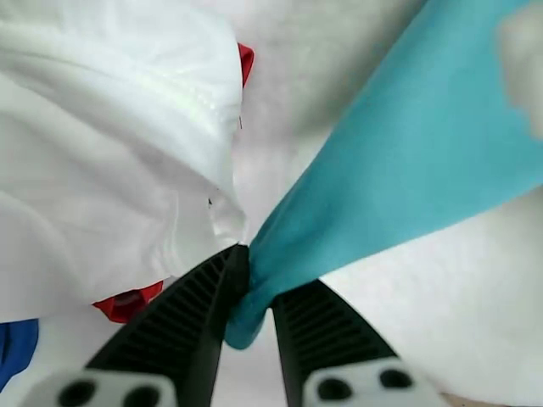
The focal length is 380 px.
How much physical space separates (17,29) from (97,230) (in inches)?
3.17

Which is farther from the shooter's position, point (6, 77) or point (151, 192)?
point (151, 192)

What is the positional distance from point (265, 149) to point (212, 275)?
0.084 meters

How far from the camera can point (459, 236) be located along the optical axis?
0.184 m

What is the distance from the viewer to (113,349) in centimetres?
8.4

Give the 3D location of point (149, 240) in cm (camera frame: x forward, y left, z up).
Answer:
(16.7, 5.3, -1.6)

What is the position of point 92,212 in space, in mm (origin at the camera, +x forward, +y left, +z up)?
(160, 74, -4)

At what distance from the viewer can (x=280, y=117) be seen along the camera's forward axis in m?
0.178

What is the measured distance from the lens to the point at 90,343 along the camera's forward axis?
223mm

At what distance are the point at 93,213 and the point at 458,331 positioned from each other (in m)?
0.184

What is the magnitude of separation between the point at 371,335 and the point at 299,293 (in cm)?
2.6

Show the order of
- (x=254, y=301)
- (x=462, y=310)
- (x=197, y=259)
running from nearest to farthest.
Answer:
(x=254, y=301) → (x=197, y=259) → (x=462, y=310)

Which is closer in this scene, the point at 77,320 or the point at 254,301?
the point at 254,301

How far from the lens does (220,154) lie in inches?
5.59

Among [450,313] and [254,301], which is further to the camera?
[450,313]

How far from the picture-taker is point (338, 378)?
2.98 inches

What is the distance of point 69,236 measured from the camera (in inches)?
6.38

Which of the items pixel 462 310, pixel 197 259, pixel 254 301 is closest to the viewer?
pixel 254 301

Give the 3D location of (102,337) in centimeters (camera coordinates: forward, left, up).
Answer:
(22.1, 9.7, -7.7)

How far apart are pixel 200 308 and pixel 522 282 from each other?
166mm

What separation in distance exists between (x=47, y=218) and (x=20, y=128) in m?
0.039

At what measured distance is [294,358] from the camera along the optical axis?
0.286 feet

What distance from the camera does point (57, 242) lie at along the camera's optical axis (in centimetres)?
16.2
